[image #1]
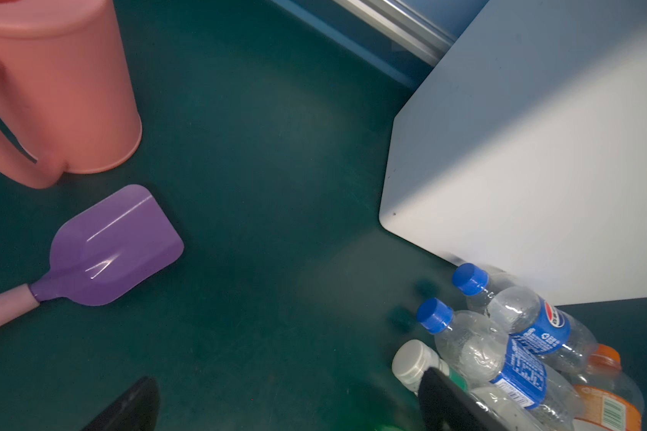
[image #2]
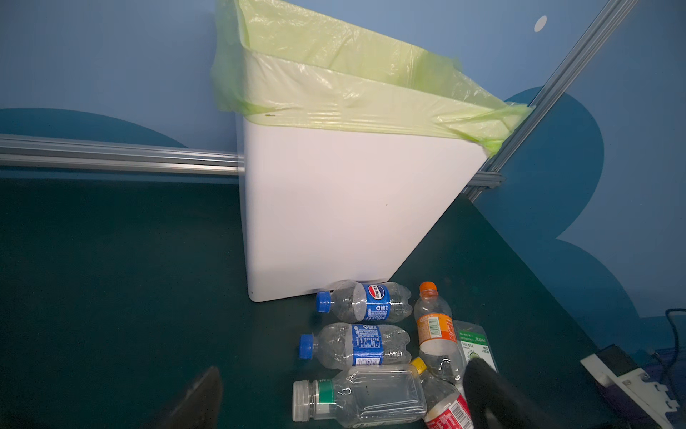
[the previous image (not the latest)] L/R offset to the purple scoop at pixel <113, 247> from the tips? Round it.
About 5 inches left, I think.
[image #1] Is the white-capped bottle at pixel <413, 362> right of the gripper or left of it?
Right, as far as I can tell.
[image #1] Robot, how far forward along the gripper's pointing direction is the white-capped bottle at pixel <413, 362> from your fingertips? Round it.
Roughly 4 inches.
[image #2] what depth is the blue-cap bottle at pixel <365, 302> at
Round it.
About 14 inches from the camera.
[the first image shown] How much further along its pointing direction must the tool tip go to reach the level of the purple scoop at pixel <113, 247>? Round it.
Close to 4 inches.
